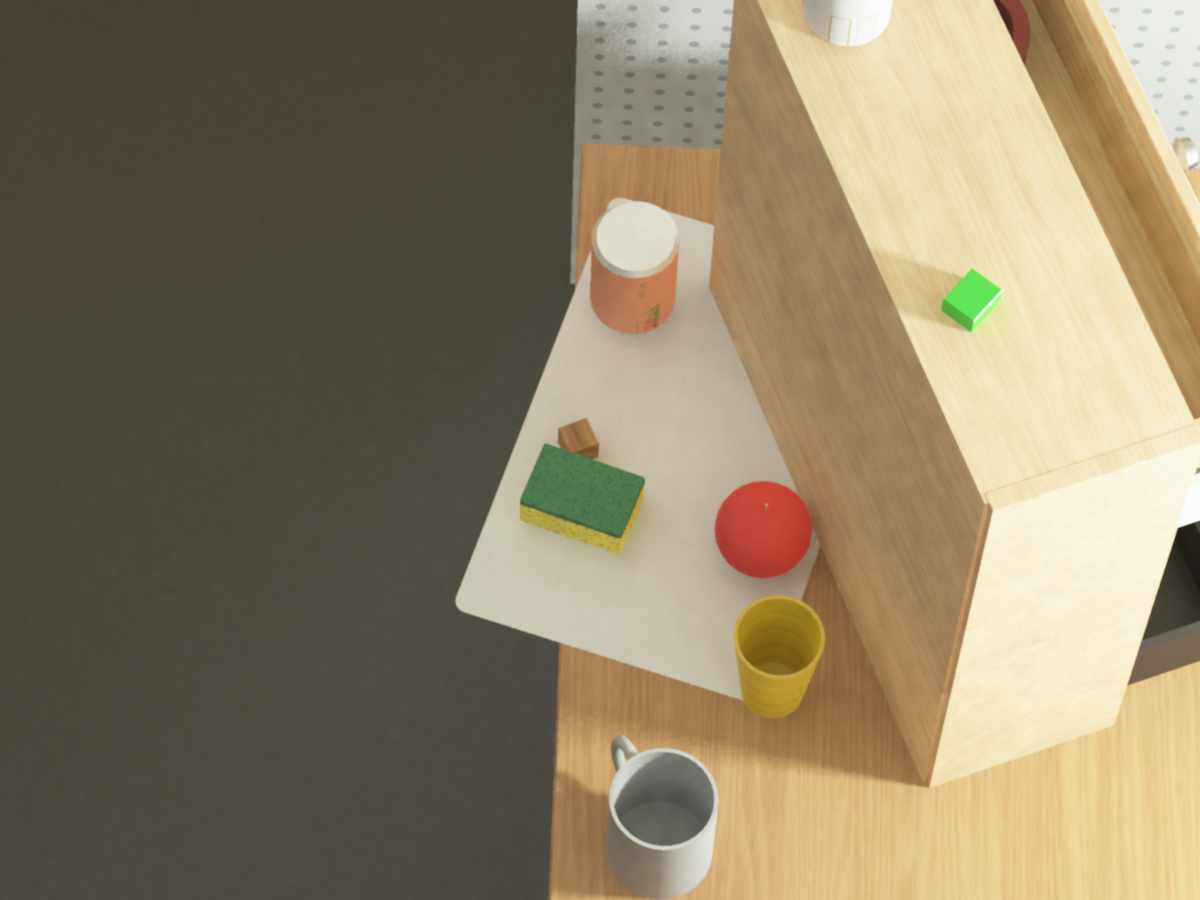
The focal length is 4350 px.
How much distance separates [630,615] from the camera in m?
3.641

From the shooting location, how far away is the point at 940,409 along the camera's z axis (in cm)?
314.7

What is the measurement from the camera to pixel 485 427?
453.0 centimetres

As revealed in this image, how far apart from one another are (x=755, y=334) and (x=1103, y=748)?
1.482 feet

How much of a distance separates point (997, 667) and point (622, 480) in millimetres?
420

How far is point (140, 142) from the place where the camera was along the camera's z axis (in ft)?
15.339

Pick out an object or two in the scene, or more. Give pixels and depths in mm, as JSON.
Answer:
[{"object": "can", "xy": [634, 267], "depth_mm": 3664}, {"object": "cup", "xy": [777, 653], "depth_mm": 3606}]

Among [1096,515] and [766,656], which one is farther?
[766,656]

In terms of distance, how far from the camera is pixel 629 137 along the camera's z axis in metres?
4.333

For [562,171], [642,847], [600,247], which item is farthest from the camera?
[562,171]

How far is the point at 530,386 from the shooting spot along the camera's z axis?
455.3 centimetres

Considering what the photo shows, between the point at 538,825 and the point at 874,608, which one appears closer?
the point at 874,608

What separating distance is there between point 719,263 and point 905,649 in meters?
0.414

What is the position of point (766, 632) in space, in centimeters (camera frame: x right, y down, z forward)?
(13.7, 15.0, 357.6)

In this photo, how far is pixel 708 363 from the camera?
3748 millimetres

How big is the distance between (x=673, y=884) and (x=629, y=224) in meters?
0.571

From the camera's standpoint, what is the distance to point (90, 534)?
14.656 ft

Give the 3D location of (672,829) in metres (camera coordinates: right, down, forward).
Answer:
(0.059, 0.310, 3.552)
